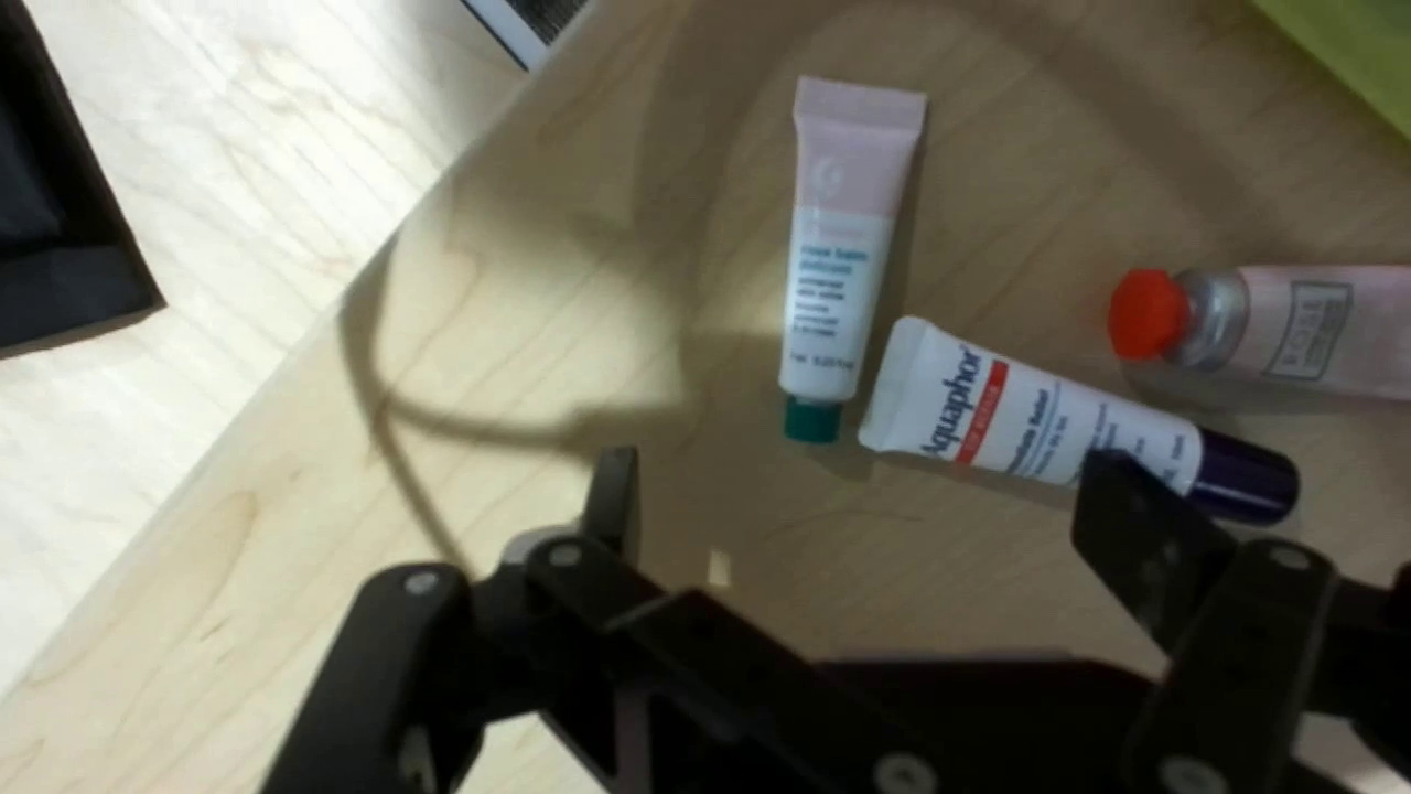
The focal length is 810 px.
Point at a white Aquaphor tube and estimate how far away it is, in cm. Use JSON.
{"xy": [1035, 412], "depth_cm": 15.7}
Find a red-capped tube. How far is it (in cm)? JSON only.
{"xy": [1311, 332], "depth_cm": 15.2}
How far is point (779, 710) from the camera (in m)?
0.078
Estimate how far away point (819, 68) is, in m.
0.153
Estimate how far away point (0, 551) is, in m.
0.284
